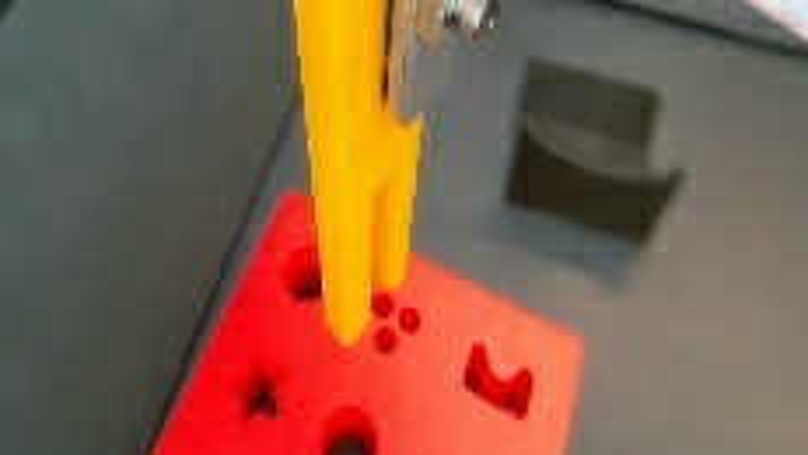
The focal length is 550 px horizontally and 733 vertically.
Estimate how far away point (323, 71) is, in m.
0.133
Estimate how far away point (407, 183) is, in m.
0.189
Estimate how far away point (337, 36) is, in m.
0.124
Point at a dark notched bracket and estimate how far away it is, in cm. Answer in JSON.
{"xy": [582, 145], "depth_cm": 49.7}
